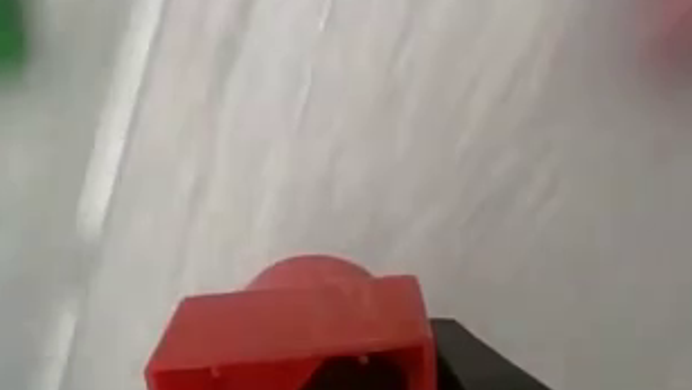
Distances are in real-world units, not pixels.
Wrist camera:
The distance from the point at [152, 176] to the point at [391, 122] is 8 centimetres.
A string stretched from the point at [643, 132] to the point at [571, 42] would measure 4 centimetres.
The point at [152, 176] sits 23 centimetres from the camera.
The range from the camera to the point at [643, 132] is 23 centimetres.
